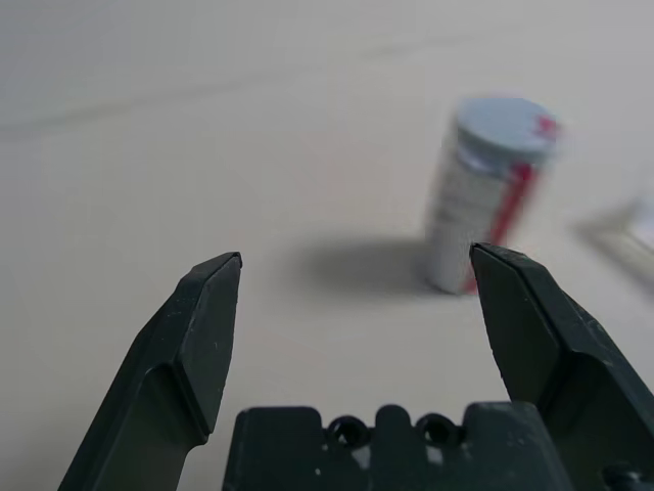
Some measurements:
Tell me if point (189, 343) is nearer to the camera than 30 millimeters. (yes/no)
no
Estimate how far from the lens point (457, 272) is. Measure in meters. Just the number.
0.235
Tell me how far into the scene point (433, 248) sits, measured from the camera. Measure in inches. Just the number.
9.4
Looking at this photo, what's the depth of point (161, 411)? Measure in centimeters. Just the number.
8.0
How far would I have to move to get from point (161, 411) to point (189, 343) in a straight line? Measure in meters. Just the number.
0.014
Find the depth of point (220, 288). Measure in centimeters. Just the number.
10.6
